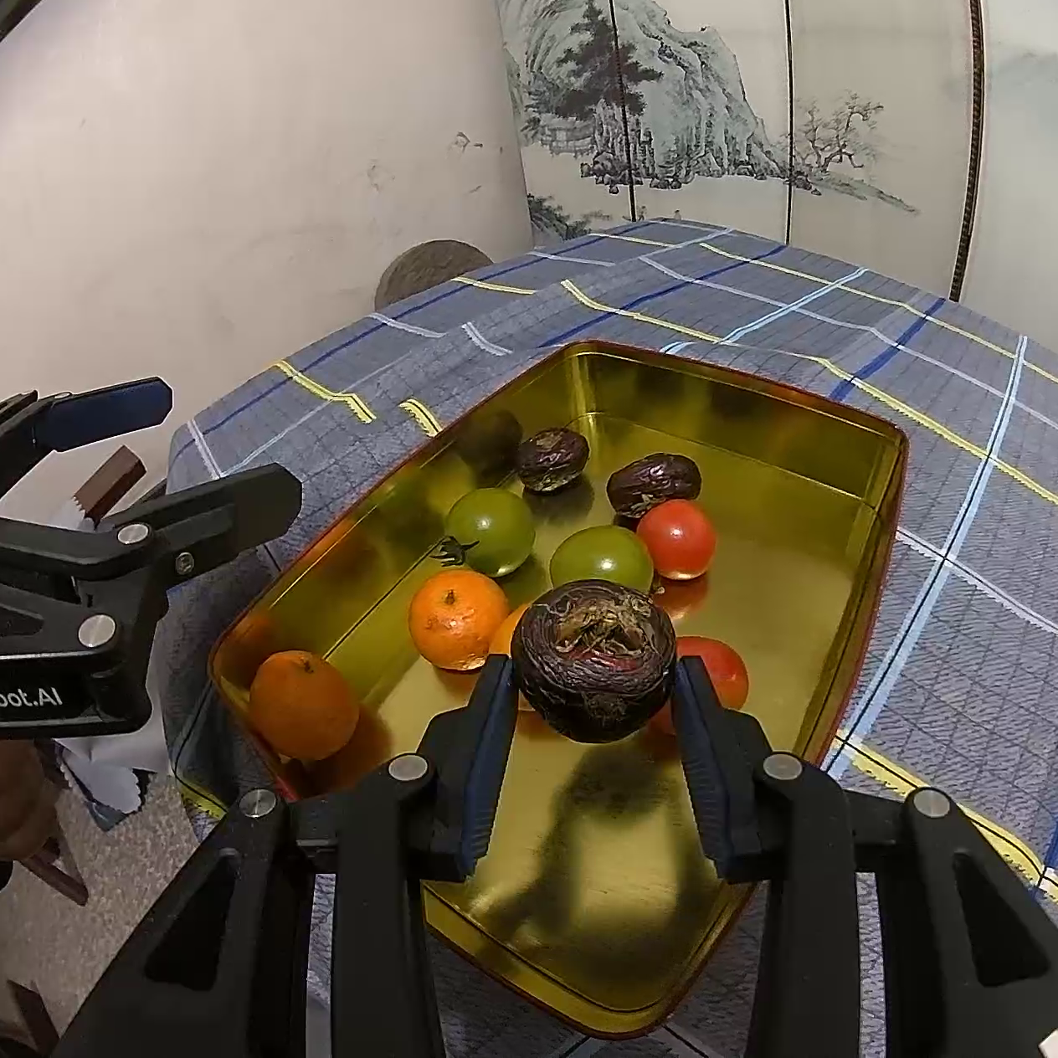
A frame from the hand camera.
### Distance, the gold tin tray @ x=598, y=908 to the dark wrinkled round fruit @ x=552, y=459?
184 millimetres or so.

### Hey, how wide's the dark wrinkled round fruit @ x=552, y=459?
Probably around 35 millimetres.

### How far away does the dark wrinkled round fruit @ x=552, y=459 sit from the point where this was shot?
Depth: 234 millimetres.

